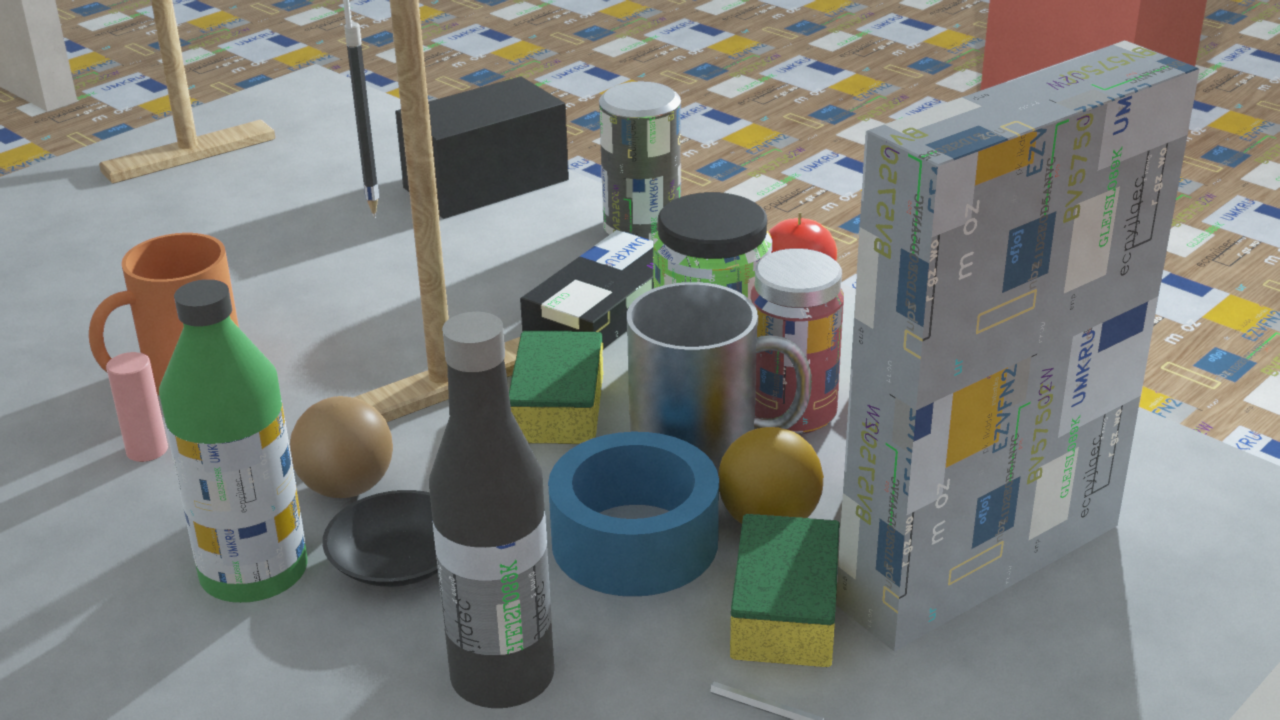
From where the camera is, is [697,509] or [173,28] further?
[173,28]

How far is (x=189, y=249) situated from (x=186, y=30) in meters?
2.643

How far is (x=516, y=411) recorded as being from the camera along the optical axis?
1.102 metres

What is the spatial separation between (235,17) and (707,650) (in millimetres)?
3084

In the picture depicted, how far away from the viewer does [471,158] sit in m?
1.390

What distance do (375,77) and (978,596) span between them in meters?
2.651

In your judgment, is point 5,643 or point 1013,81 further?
point 5,643

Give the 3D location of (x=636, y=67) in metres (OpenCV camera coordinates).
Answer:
(-0.007, -0.617, 3.420)

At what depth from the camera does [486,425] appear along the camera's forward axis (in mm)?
819

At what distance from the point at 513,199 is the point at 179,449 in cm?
55.8

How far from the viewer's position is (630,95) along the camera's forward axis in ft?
4.317

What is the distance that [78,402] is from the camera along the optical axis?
3.843 ft

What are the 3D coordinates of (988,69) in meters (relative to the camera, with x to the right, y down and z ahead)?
(0.671, -0.560, 3.122)

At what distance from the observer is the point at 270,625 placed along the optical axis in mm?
966

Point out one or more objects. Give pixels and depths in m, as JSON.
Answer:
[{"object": "box", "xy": [1003, 330], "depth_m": 0.861}]

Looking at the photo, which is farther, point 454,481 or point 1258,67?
point 1258,67

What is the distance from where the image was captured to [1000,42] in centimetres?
307.8

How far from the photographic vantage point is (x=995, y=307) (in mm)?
848
